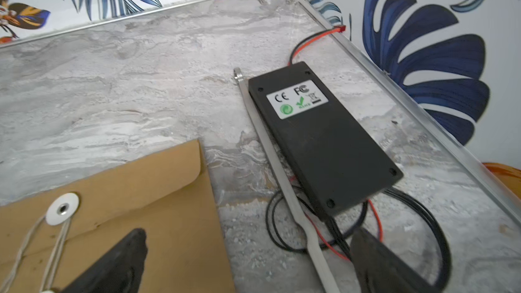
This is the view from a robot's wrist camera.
Along the camera's viewing axis, the black power box @ (322,135) is 7 in out.
Relative to the gripper, the black power box @ (322,135) is on the right.
